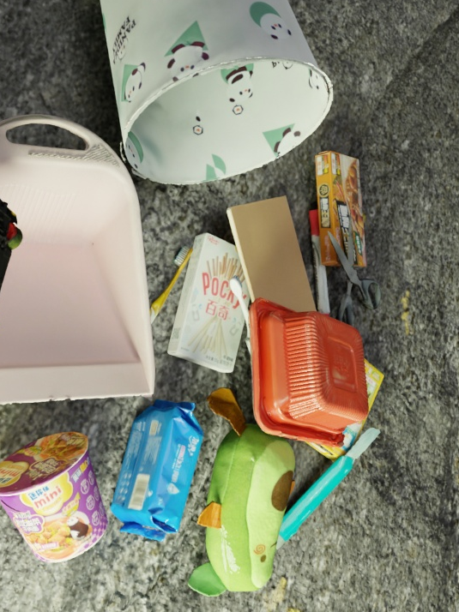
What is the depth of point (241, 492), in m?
0.882
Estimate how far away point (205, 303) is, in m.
0.960
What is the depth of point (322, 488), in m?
1.008
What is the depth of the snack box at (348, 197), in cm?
107.4
